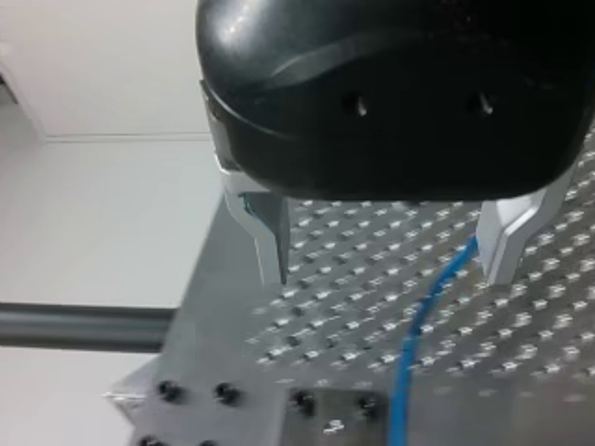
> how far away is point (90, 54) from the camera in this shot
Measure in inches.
Roughly 61.2 in.
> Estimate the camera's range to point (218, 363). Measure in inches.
Roughly 12.0 in.
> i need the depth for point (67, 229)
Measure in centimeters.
Roughly 149.6 cm.
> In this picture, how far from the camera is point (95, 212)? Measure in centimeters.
Roughly 152.4 cm.
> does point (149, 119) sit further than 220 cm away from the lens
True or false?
False.
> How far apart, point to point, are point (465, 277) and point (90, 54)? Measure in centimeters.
Roughly 146.9 cm.
